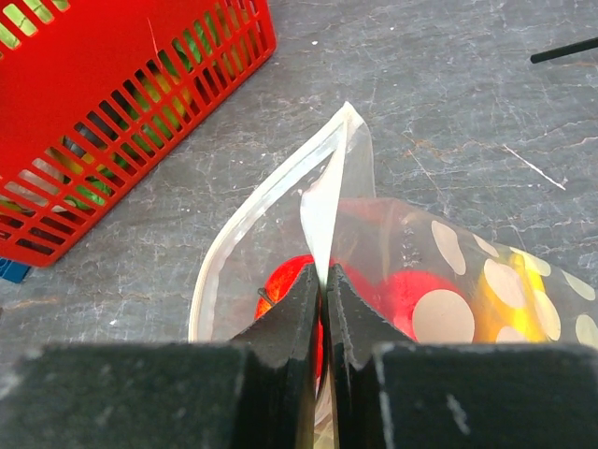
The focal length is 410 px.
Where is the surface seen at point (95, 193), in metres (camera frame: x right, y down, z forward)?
(-0.213, -0.033, 0.440)

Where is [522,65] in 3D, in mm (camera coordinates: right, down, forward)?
(235, -167, 407)

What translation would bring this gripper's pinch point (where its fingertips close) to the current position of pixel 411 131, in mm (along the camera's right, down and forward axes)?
(107, -112, 257)

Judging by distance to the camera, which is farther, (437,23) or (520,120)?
(437,23)

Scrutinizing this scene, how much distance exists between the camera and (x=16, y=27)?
0.30m

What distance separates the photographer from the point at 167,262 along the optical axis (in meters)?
0.42

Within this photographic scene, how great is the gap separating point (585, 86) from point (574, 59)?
39mm

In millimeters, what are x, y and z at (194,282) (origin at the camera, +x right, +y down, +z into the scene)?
(-99, 56, 395)

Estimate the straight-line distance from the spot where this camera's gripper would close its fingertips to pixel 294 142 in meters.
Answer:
0.31

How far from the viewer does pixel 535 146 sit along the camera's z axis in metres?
0.36

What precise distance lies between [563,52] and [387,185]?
0.22m

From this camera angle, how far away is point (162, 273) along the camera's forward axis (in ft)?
1.35

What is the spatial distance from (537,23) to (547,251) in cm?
27.7

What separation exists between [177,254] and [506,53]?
0.41m

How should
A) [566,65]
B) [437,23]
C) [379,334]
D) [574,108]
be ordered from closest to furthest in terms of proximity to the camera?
[379,334], [574,108], [566,65], [437,23]

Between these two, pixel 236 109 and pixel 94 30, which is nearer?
pixel 94 30

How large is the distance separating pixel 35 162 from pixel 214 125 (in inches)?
7.39

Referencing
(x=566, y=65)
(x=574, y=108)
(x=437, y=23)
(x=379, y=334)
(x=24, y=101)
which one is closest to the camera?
(x=379, y=334)

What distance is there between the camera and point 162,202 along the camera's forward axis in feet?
1.50

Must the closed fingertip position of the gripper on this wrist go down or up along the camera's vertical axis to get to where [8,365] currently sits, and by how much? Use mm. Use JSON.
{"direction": "down", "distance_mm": 121}

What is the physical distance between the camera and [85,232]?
0.46 metres

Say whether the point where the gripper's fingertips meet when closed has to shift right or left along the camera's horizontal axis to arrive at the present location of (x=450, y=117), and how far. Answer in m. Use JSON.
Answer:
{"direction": "right", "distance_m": 0.146}

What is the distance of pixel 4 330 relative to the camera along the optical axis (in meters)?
0.43

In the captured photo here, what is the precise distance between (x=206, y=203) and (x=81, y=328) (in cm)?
17.2

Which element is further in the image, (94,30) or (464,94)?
(464,94)

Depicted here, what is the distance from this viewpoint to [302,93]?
477 millimetres

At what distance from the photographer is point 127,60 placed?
1.248 ft
